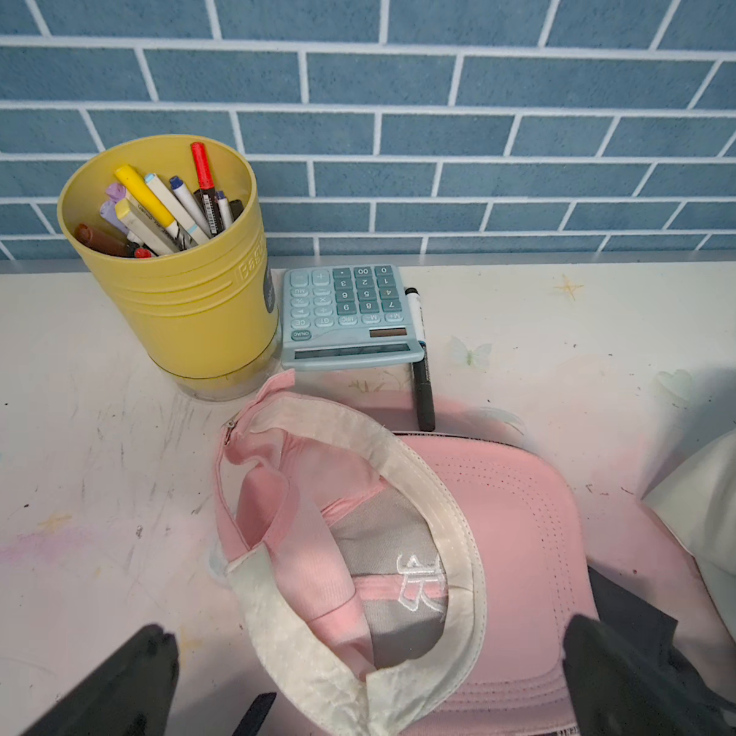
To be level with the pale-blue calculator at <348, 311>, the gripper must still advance 312 mm.
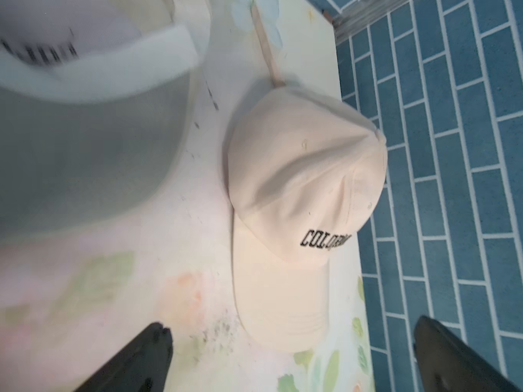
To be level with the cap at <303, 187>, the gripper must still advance 142 mm.
